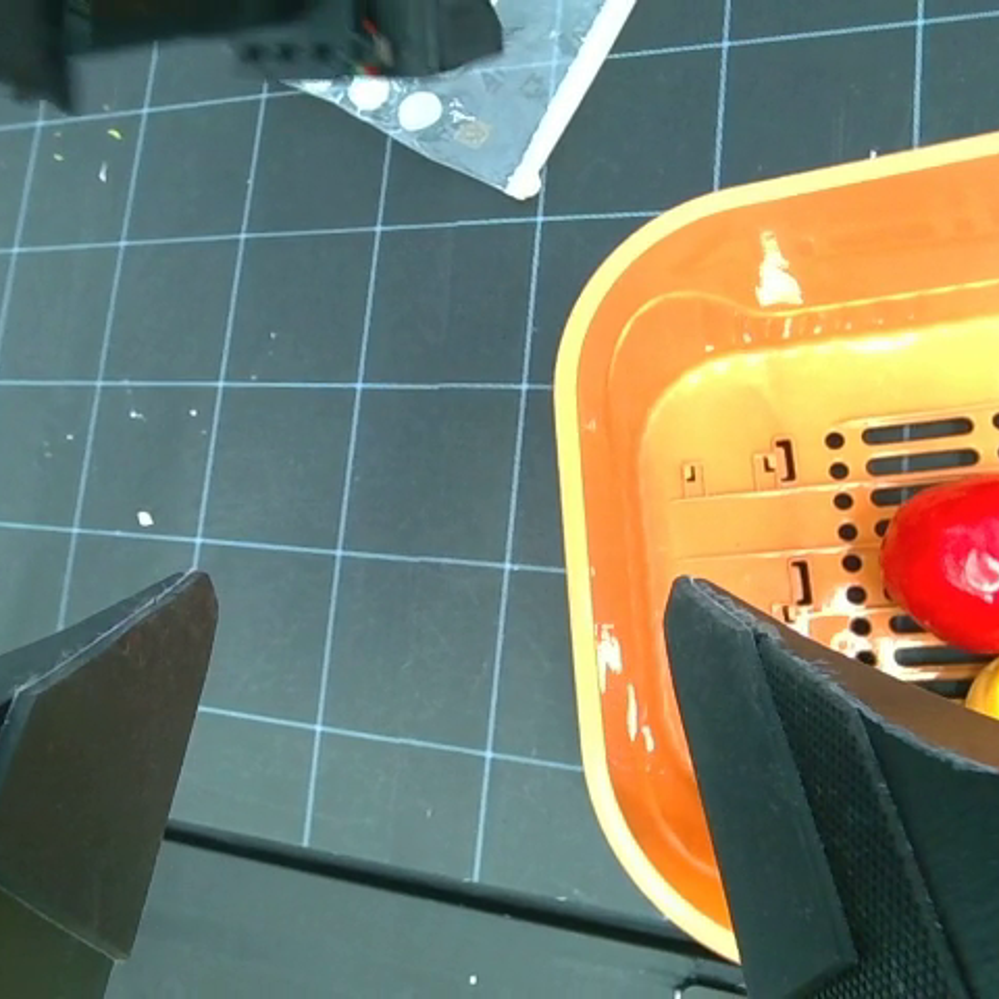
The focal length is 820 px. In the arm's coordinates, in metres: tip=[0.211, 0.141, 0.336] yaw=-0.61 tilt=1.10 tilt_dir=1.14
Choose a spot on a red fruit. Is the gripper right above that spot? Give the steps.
Red fruit: pixel (985, 560)
Going straight down, the gripper lands at: (585, 627)
Error right in the image ≈ 0.148 m
Error up in the image ≈ 0.028 m
Image right, in the arm's axes = (cos(yaw), sin(yaw)) = (cos(-0.61), sin(-0.61)) = (0.820, -0.573)
Image up, in the arm's axes = (-sin(yaw), cos(yaw)) = (0.573, 0.820)
Move = error right × image right + error up × image up = 0.148 × (0.820, -0.573) + 0.028 × (0.573, 0.820) = (0.137, -0.062) m
Goal = tip + move = (0.211, 0.141) + (0.137, -0.062) = (0.348, 0.079) m
Distance to move = √(0.137² + (-0.062)²) = 0.150 m
Lined up (within 0.02 m)? 0.150 ≥ 0.02, so no
